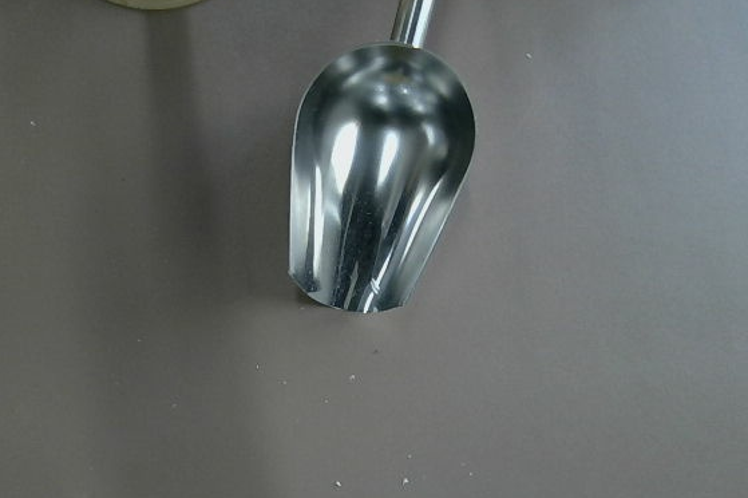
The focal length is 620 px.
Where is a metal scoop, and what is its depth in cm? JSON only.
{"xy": [383, 141], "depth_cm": 33.6}
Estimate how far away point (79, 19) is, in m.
0.373
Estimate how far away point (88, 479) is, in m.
0.365
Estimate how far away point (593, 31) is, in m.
0.370
